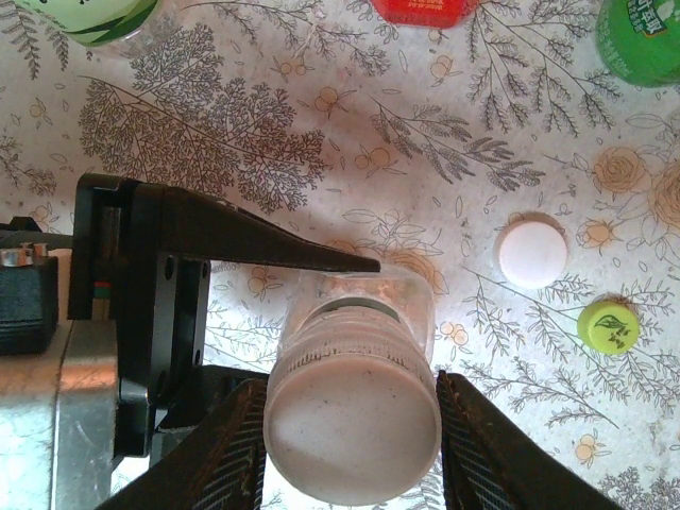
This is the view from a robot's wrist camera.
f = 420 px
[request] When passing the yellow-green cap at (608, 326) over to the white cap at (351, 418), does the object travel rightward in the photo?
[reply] no
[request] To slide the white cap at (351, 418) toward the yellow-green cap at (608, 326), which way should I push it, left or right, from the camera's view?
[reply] right
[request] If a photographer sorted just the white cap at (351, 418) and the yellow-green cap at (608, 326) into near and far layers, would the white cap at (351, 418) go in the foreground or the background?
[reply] the foreground
